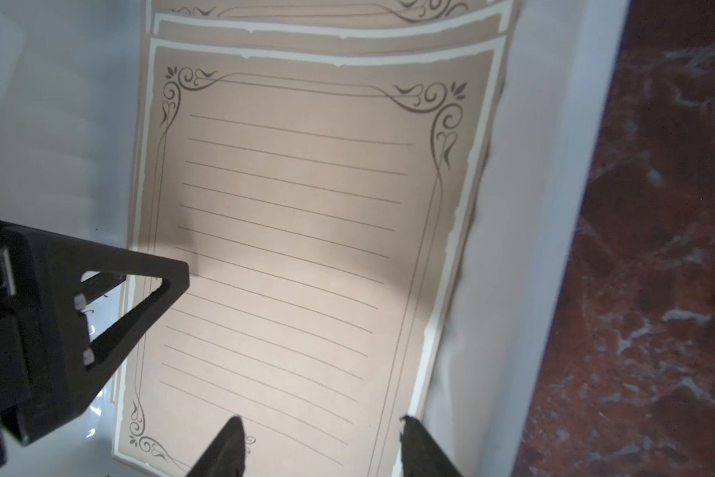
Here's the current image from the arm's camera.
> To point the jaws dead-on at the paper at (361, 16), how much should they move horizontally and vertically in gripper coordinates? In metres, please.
right: 0.018 m and up: 0.121 m
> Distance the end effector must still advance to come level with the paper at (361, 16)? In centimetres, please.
11.0 cm
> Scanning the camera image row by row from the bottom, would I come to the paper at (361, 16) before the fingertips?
no
